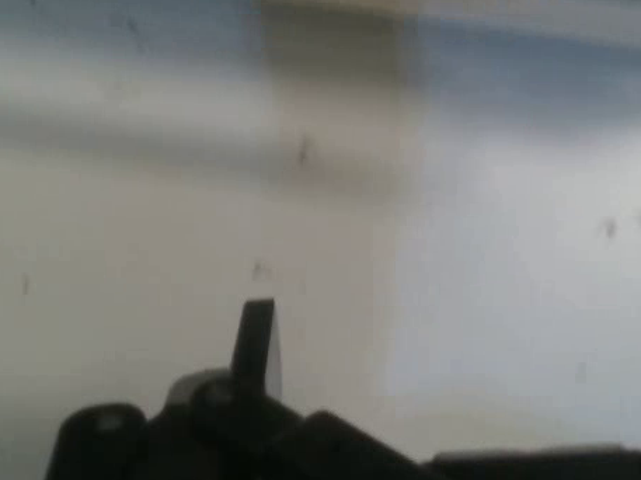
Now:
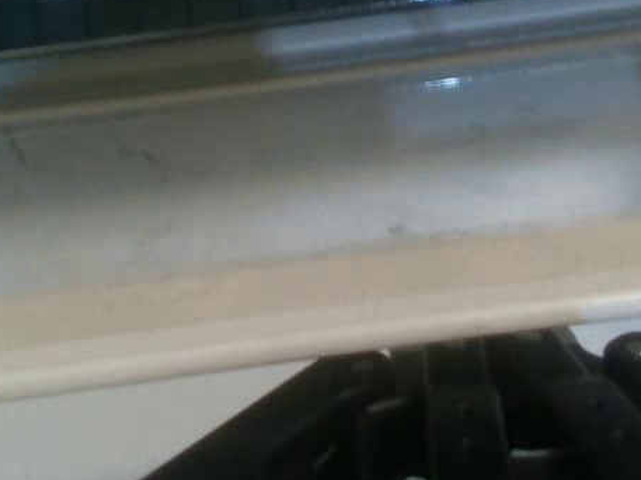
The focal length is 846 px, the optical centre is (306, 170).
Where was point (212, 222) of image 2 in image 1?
[166, 93]
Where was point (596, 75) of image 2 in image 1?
[506, 61]
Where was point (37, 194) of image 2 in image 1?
[37, 32]
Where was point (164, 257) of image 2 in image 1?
[122, 110]
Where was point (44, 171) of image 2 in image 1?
[47, 15]
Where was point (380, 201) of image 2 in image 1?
[301, 114]
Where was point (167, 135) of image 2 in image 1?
[151, 13]
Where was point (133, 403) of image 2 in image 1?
[71, 212]
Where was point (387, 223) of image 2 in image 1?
[301, 133]
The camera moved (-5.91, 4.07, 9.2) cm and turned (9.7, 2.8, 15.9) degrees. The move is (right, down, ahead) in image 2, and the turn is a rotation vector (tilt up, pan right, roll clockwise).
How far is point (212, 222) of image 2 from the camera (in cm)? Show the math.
Same point in image 1: (166, 93)
Lens distortion: small
Without the rotation = (166, 93) rotated by (-9.7, -2.8, -15.9) degrees = (127, 282)
Parallax in x = 127 − 212 = -85 px
Pixels from centre = 127 − 306 = -179 px
Depth = (focal length × move right − pixels from centre × move ahead) ÷ parallax = (846 × (-5.91) − (-179) × 9.2) ÷ (-85) = (-4999.86 − (-1646.8)) ÷ (-85) = -3353.06 ÷ (-85) = 39.4 cm
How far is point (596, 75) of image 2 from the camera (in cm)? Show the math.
Same point in image 1: (506, 61)
Lens distortion: small
Without the rotation = (506, 61) rotated by (-9.7, -2.8, -15.9) degrees = (444, 160)
Parallax in x = 444 − 596 = -152 px
Pixels from centre = 444 − 306 = 138 px
Depth = (focal length × move right − pixels from centre × move ahead) ÷ parallax = (846 × (-5.91) − 138 × 9.2) ÷ (-152) = (-4999.86 − 1269.6) ÷ (-152) = -6269.46 ÷ (-152) = 41.2 cm
